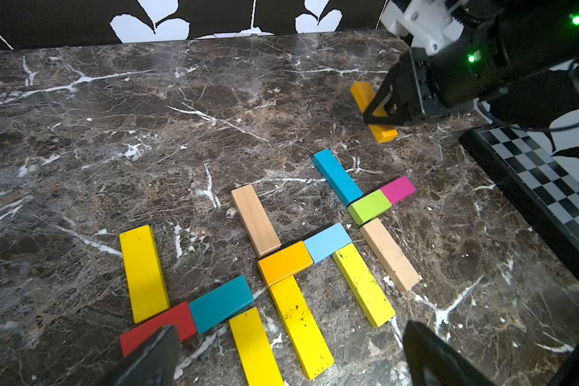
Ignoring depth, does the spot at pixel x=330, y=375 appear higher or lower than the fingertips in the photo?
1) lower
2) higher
1) lower
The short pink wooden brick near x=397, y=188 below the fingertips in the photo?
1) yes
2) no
2) no
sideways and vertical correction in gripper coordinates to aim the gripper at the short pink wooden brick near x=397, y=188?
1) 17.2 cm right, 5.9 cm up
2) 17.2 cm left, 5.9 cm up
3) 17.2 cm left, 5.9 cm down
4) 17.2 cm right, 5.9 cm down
4) 17.2 cm right, 5.9 cm down
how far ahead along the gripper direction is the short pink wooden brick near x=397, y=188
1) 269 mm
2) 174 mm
1) 269 mm
